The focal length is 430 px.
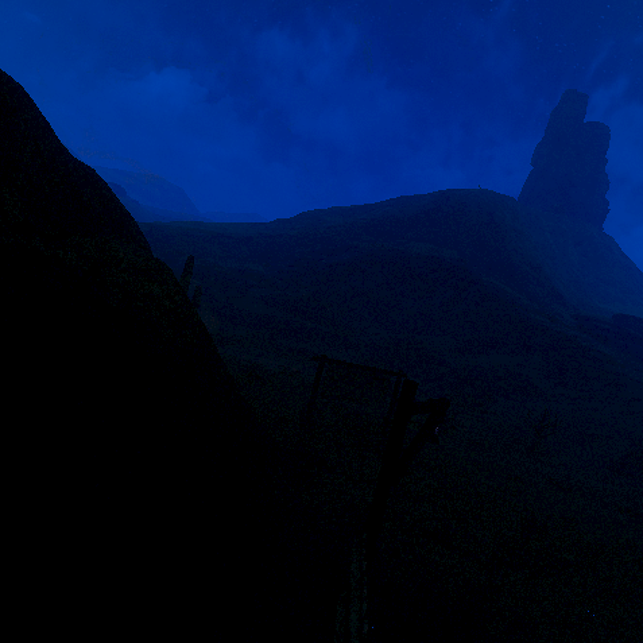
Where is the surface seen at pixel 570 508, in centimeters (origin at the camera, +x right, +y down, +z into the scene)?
(708, 531, 1229)

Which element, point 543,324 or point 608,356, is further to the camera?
point 543,324

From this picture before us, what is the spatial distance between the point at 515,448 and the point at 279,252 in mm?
36056

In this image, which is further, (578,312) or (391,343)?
(578,312)

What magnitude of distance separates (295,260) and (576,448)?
30309mm

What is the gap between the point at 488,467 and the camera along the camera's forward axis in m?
14.2

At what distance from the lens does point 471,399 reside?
2552cm

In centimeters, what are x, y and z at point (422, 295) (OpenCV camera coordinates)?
(877, -228, 3723)

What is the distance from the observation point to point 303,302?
3393 centimetres

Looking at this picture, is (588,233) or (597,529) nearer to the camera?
(597,529)

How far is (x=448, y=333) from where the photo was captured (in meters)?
33.6

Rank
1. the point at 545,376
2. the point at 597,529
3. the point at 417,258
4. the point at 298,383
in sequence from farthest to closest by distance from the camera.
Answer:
1. the point at 417,258
2. the point at 545,376
3. the point at 298,383
4. the point at 597,529

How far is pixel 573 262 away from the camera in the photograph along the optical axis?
221ft

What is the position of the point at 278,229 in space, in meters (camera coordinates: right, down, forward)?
(-5.85, -12.45, 57.89)

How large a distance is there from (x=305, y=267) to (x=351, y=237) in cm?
1063

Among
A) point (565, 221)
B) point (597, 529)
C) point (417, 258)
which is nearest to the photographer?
point (597, 529)

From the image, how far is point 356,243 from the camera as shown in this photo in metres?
47.0

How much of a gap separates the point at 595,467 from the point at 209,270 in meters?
32.1

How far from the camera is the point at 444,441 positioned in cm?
1589

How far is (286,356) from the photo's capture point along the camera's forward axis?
24.5 m

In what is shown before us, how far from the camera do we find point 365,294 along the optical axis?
3659 centimetres

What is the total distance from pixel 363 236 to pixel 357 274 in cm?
1277

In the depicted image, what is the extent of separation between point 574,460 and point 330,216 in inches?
1892
